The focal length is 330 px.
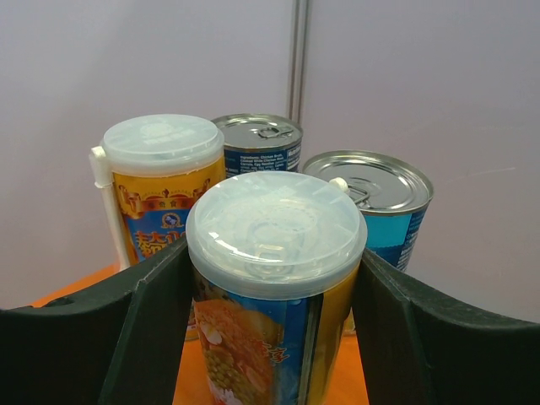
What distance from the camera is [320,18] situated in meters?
0.686

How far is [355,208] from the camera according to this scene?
12.4 cm

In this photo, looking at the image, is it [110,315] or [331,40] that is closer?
[110,315]

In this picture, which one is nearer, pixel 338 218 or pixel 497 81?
pixel 338 218

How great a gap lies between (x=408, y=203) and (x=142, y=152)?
150 mm

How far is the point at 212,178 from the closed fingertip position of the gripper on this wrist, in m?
0.059

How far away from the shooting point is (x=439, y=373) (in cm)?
6.2

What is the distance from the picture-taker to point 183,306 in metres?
0.119

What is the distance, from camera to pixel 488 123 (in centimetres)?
55.7

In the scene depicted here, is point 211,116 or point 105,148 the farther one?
point 211,116

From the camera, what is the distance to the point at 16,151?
16.91 inches

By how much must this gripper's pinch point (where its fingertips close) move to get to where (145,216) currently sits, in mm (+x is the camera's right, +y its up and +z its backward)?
(-69, 13, -27)

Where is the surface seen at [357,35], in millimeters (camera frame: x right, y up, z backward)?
(163, 338, -649)

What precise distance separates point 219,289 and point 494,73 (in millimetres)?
613

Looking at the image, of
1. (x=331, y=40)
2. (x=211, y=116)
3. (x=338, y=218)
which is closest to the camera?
(x=338, y=218)

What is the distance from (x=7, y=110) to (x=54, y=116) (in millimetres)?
51

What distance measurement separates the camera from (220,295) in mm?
108

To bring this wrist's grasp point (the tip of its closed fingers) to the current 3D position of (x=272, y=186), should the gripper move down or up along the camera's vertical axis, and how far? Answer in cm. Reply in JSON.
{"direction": "up", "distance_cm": 2.6}

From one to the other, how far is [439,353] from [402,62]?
2.162 ft

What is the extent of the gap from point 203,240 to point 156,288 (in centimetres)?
2.2

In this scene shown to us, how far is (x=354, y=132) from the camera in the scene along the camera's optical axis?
730 millimetres

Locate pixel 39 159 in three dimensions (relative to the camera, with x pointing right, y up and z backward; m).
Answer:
(-0.328, 0.065, -0.452)

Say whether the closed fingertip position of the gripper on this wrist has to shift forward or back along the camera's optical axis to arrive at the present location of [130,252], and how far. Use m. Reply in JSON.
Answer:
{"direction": "forward", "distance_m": 0.048}

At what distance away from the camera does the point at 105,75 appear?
1.563 feet

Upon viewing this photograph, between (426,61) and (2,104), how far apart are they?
2.129 ft

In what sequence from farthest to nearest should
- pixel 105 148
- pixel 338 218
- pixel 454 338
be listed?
pixel 105 148, pixel 338 218, pixel 454 338

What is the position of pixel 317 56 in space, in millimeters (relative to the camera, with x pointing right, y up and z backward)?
(94, 329, -723)
